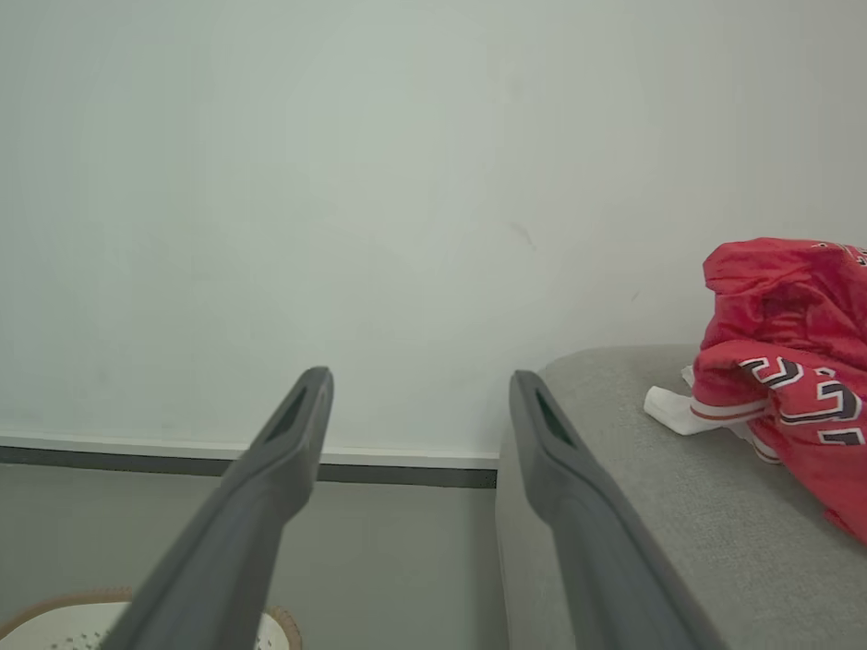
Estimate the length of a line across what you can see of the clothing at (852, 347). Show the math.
Physical size: about 16.3 cm
Edges: (852, 247), (852, 534)
Size in pixels = 534 - 247 = 287 px
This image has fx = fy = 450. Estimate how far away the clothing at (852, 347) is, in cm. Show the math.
Depth = focal length * physical size / size in pixels = 450 * 16.3 / 287 = 25.6 cm
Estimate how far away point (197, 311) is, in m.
0.651
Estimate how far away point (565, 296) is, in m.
0.608
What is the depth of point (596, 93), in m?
0.496
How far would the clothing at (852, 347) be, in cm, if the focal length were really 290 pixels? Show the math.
Depth = focal length * physical size / size in pixels = 290 * 16.3 / 287 = 16.5 cm
